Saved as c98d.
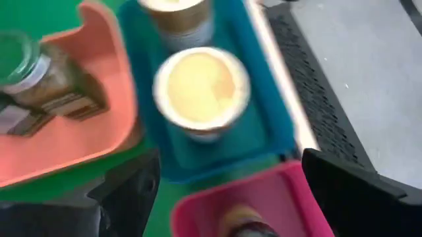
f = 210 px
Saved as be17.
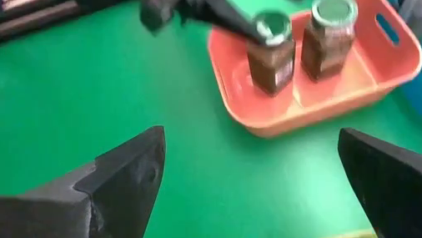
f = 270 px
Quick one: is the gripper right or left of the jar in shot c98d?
right
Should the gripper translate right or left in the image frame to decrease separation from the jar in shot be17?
right
